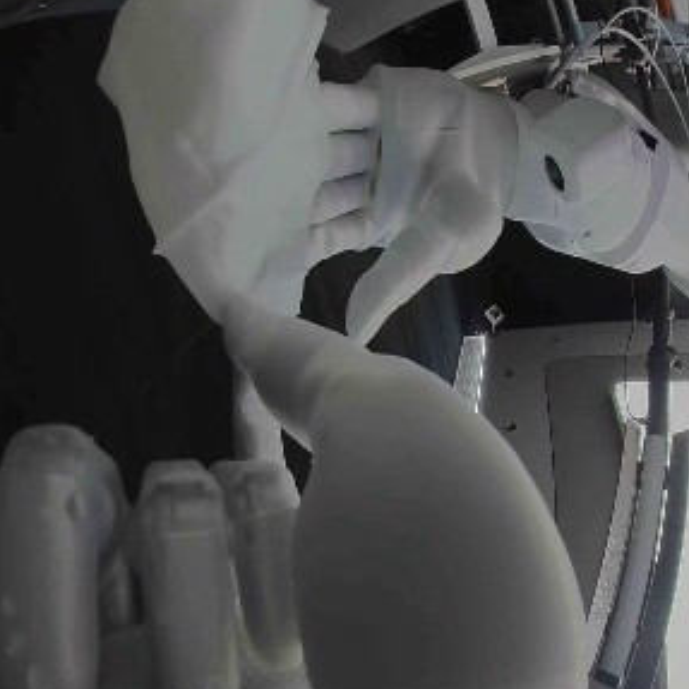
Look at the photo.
**Find the depth of pixel (512, 291). Reply in plain English.**
The depth is 286 cm.

**How much farther from the viewer is pixel (514, 289) than pixel (61, 236)? Reply in plain English.**
Looks like 246 cm.

**depth of pixel (548, 368)
Reply in plain English.**
Around 238 cm.

**Tell me by how much pixel (466, 282) is farther from the camera than pixel (145, 286). Reply in plain English.**
249 cm, approximately.

**Say the depth of pixel (159, 303). Reply in plain English.**
Estimated at 54 cm.

**What distance separates pixel (548, 368) from pixel (159, 303)? Reply in plain English.**
About 274 cm apart.

